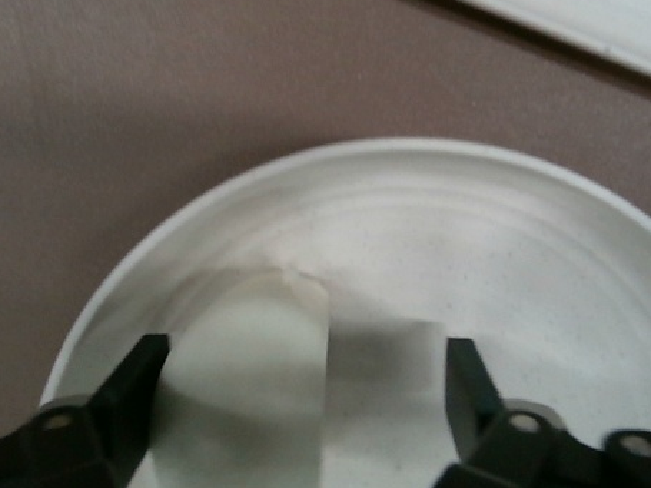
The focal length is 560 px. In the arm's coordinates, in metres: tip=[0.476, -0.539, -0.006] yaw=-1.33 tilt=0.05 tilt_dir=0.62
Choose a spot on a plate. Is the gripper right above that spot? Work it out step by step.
Plate: at (597, 319)
Going straight down, the gripper lands at: (307, 377)
Gap right in the picture ≈ 0.084 m
Gap up in the picture ≈ 0.018 m
Picture right, in the arm's axes = (cos(yaw), sin(yaw)) = (cos(-1.33), sin(-1.33)) = (0.238, -0.971)
Picture up, in the arm's axes = (-sin(yaw), cos(yaw)) = (0.971, 0.238)
Move = gap right × picture right + gap up × picture up = 0.084 × (0.238, -0.971) + 0.018 × (0.971, 0.238) = (0.037, -0.077) m
Target = tip + move = (0.476, -0.539) + (0.037, -0.077) = (0.513, -0.616) m
Distance to move = √(0.037² + (-0.077)²) = 0.085 m
Lined up (within 0.02 m)? 0.085 ≥ 0.02, so no
